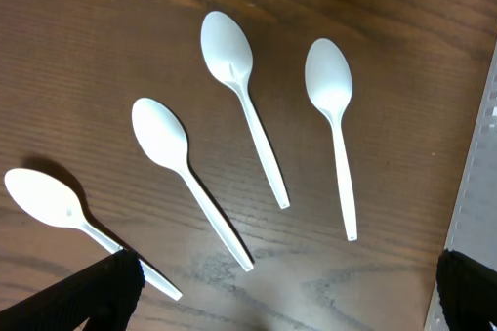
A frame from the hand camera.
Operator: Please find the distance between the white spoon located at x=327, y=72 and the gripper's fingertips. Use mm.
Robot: 191 millimetres
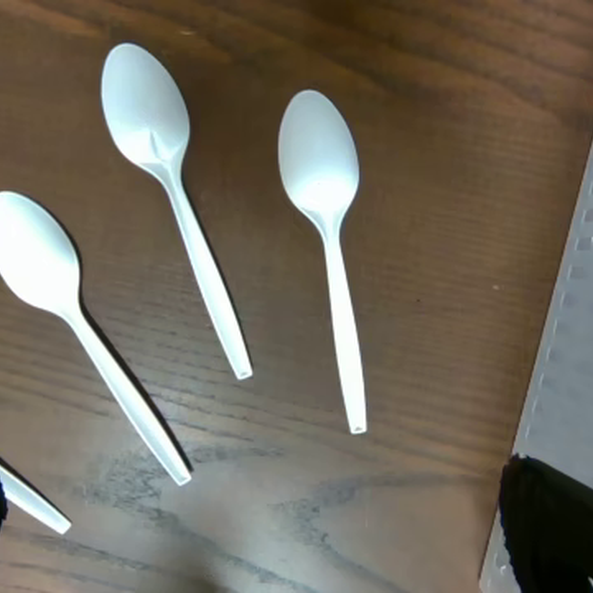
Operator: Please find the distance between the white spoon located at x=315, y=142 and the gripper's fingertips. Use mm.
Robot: 193 millimetres
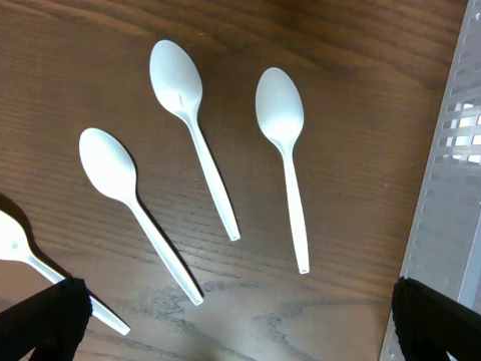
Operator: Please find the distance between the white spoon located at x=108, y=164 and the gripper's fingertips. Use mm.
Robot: 199 millimetres
